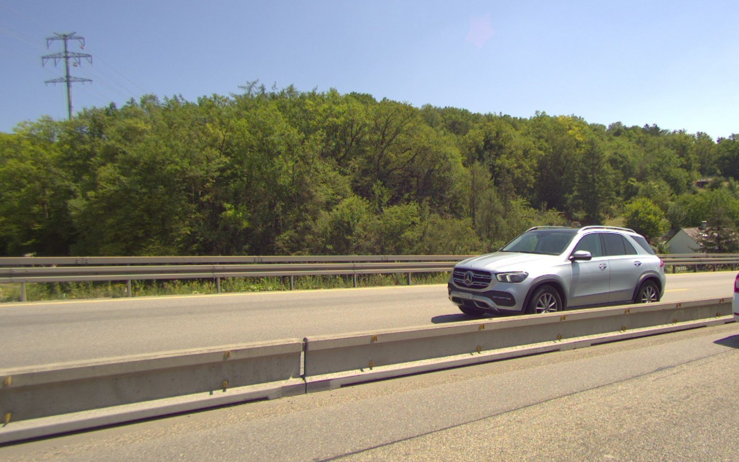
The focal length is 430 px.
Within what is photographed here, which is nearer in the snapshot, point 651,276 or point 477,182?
point 651,276

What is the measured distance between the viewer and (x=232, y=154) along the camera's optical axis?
62.9 metres

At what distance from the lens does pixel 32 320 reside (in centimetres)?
735

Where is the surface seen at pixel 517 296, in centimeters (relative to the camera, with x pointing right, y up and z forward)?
(271, -114, 778)

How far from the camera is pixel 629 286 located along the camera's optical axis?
27.4 feet

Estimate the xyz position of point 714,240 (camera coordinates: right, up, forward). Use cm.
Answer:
(5235, -139, 6396)

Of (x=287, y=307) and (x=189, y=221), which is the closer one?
(x=287, y=307)

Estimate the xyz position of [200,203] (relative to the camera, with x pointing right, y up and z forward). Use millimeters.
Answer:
(-25046, 3855, 65257)

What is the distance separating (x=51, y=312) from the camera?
7794 millimetres

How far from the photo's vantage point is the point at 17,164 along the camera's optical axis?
6898 centimetres

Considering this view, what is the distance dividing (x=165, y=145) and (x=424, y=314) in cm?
5556

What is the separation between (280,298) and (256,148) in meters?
52.3

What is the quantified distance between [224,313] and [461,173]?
6599 centimetres

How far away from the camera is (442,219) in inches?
2077

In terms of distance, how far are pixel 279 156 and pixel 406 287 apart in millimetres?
43225

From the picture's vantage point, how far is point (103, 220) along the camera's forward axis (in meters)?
52.8

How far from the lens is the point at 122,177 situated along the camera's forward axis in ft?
177

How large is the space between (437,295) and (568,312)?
481cm

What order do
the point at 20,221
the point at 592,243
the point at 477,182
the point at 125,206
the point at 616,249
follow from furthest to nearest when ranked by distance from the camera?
the point at 20,221 → the point at 477,182 → the point at 125,206 → the point at 592,243 → the point at 616,249

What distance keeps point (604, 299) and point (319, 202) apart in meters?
49.9

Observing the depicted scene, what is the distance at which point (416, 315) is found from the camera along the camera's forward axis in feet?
26.4

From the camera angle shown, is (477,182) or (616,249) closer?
(616,249)

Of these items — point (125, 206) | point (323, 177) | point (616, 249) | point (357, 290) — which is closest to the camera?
point (616, 249)
